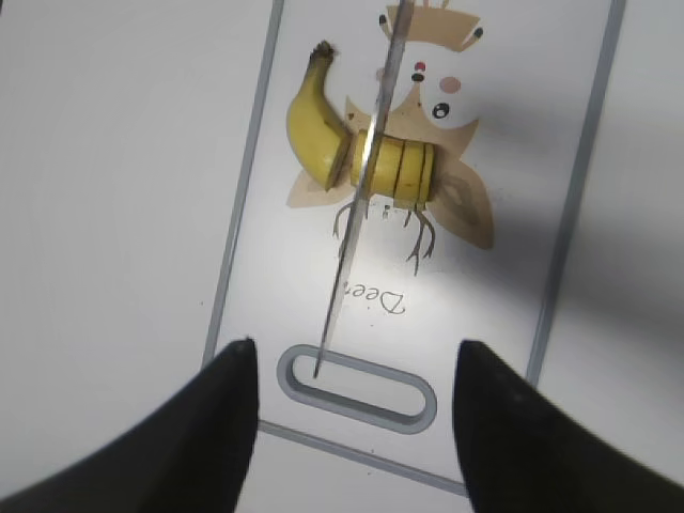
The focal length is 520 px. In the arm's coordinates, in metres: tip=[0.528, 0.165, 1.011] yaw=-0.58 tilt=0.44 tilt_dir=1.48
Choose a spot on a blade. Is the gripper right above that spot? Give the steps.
Blade: at (376, 128)
Where the gripper would land: (423, 300)
Offset right in the picture ≈ -0.028 m
Offset up in the picture ≈ 0.108 m
Picture right, in the arm's axes = (cos(yaw), sin(yaw)) = (cos(-0.58), sin(-0.58)) = (0.836, -0.548)
Picture up, in the arm's axes = (-sin(yaw), cos(yaw)) = (0.548, 0.836)
Move = offset right × picture right + offset up × picture up = -0.028 × (0.836, -0.548) + 0.108 × (0.548, 0.836) = (0.036, 0.106) m
New position = tip + move = (0.528, 0.165) + (0.036, 0.106) = (0.564, 0.271) m
Distance to move = √(0.036² + 0.106²) = 0.112 m
Lined up (within 0.02 m)? 0.112 ≥ 0.02, so no
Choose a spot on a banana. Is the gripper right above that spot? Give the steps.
Banana: at (319, 136)
Where the gripper would land: (423, 300)
Offset right in the picture ≈ -0.060 m
Offset up in the picture ≈ 0.101 m
Picture right, in the arm's axes = (cos(yaw), sin(yaw)) = (cos(-0.58), sin(-0.58)) = (0.836, -0.548)
Picture up, in the arm's axes = (-sin(yaw), cos(yaw)) = (0.548, 0.836)
Move = offset right × picture right + offset up × picture up = -0.060 × (0.836, -0.548) + 0.101 × (0.548, 0.836) = (0.005, 0.117) m
New position = tip + move = (0.528, 0.165) + (0.005, 0.117) = (0.533, 0.282) m
Distance to move = √(0.005² + 0.117²) = 0.117 m
Lined up (within 0.02 m)? 0.117 ≥ 0.02, so no
